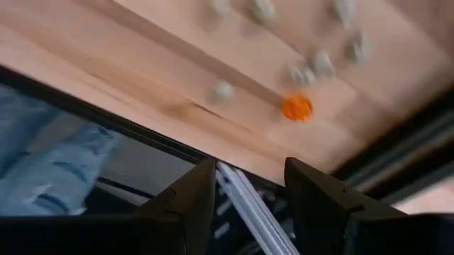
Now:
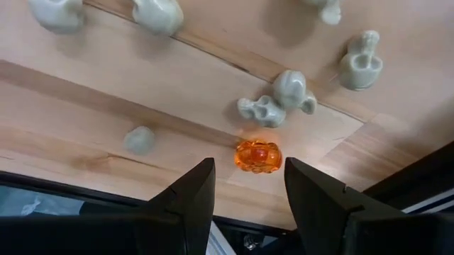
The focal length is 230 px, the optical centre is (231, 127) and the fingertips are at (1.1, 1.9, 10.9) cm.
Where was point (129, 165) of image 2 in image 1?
[204, 115]
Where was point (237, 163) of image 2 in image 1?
[287, 116]
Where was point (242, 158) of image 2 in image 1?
[291, 111]
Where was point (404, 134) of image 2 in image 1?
[385, 105]
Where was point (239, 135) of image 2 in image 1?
[285, 94]
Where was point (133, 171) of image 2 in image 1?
[205, 120]
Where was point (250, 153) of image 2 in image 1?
[296, 107]
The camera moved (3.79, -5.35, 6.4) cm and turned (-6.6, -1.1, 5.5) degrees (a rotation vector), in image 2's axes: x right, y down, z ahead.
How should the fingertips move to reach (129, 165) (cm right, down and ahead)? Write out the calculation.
In image 1: (204, 115)
Lens distortion: small
Corrected for the turn = (204, 115) rotated by (6.6, 1.1, -5.5) degrees = (206, 91)
Parallax in x = 206 - 129 = 77 px
Pixels from centre = 206 - 231 = -25 px
Depth = (focal length * move right - pixels from centre * move ahead) / parallax = (230 * 3.79 - (-25) * 6.4) / 77 = (871.7 - (-160)) / 77 = 1031.7 / 77 = 13.4 cm
Right of the camera = (x - centre x) * depth / focal length = (129 - 231) * 13.4 / 230 = -5.9 cm
Down from the camera = (y - centre y) * depth / focal length = (165 - 127) * 13.4 / 230 = 2.2 cm
Offset = (right, down, depth) - fingertips = (-5.9, 2.2, 13.4) - (1.1, 1.9, 10.9) = (-7.0, 0.3, 2.5) cm
Between the fingers? no
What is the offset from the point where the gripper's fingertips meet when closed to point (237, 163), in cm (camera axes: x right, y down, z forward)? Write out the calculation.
In image 1: (287, 116)
Lens distortion: small
Corrected for the turn = (287, 116) rotated by (6.6, 1.1, -5.5) degrees = (290, 83)
Parallax in y = 83 - 163 = -80 px
Pixels from centre = 83 - 127 = -44 px
Depth = (focal length * move down - pixels from centre * move ahead) / parallax = (230 * (-5.35) - (-44) * 6.4) / (-80) = (-1230.5 - (-281.6)) / (-80) = -948.9 / (-80) = 11.9 cm
Right of the camera = (x - centre x) * depth / focal length = (237 - 231) * 11.9 / 230 = 0.3 cm
Down from the camera = (y - centre y) * depth / focal length = (163 - 127) * 11.9 / 230 = 1.9 cm
Offset = (right, down, depth) - fingertips = (0.3, 1.9, 11.9) - (1.1, 1.9, 10.9) = (-0.8, 0.0, 1.0) cm
Between the fingers? maybe
